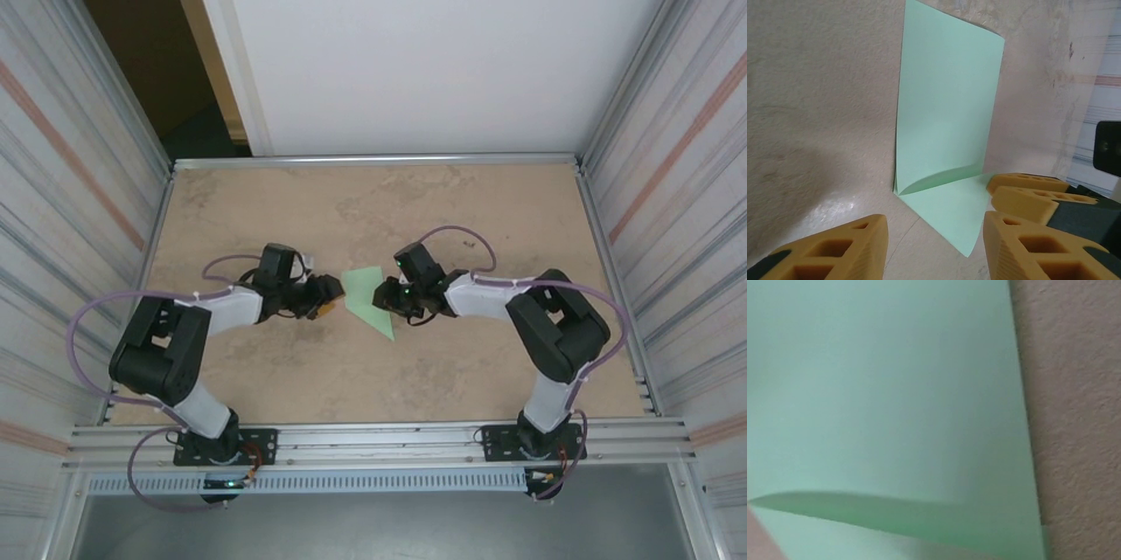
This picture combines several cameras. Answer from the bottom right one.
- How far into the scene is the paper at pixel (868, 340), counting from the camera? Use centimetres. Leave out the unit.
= 12.0
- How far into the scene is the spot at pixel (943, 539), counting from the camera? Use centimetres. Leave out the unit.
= 11.6
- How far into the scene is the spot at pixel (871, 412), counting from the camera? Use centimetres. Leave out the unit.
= 12.3
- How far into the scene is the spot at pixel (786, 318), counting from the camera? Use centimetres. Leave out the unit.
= 13.6
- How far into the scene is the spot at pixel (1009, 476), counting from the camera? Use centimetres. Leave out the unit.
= 10.3
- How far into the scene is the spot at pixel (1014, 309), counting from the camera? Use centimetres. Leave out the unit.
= 9.7
